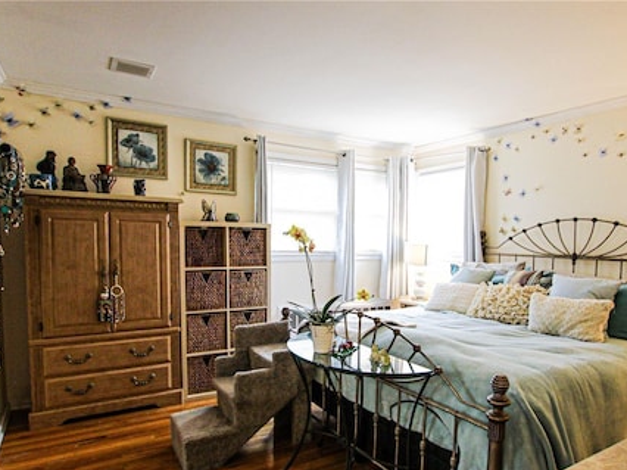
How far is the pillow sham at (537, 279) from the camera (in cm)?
349.6
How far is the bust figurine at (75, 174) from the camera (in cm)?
344.9
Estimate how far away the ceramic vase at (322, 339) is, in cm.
230.1
